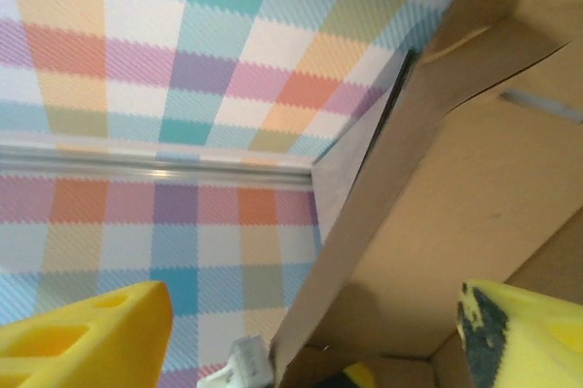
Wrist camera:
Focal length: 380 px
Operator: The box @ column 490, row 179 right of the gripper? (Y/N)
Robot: Y
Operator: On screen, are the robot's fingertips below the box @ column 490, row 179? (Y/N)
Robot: Y.
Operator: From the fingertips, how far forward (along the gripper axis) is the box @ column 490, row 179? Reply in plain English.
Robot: 0.13 meters along the approach axis.
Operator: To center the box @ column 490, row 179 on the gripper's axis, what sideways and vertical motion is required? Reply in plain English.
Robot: It's 0.11 meters right and 0.04 meters down.
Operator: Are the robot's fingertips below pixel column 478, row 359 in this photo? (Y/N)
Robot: N.
